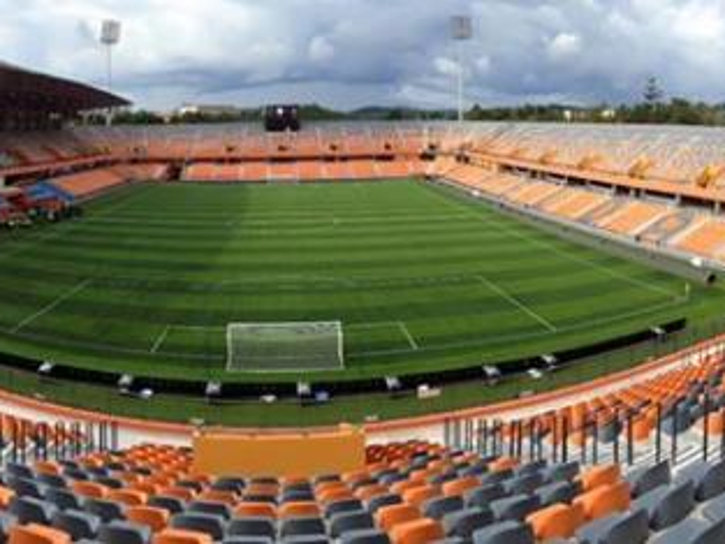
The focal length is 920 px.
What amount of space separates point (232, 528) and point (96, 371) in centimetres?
1960

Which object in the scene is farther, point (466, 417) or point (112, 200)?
point (112, 200)

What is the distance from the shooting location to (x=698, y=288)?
4185cm

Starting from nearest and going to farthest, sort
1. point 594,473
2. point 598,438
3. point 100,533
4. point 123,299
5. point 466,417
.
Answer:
1. point 100,533
2. point 594,473
3. point 598,438
4. point 466,417
5. point 123,299

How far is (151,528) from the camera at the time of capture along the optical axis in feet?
32.7

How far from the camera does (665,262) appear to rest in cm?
4753

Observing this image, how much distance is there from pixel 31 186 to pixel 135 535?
6995cm

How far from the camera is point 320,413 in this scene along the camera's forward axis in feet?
86.4

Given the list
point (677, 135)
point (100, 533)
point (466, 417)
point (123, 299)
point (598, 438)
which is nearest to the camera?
point (100, 533)

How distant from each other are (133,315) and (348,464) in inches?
783

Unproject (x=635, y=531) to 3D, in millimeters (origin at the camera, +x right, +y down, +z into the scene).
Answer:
(2399, 2291, 8343)

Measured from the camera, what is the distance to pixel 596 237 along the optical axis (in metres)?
56.0

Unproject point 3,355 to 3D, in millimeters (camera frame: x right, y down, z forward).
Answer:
(-11769, 2739, 29318)

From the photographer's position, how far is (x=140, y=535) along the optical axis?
9.01 meters

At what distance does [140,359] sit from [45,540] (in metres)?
22.7

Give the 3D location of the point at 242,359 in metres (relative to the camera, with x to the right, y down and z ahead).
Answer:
(-4.01, 2.92, 30.30)

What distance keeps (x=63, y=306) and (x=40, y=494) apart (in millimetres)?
27438

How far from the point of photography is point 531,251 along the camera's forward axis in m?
50.9

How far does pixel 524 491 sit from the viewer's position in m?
11.3

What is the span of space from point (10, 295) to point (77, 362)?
11.2 meters

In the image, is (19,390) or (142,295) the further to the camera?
(142,295)

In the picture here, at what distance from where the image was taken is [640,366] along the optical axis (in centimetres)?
3000

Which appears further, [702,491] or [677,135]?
[677,135]
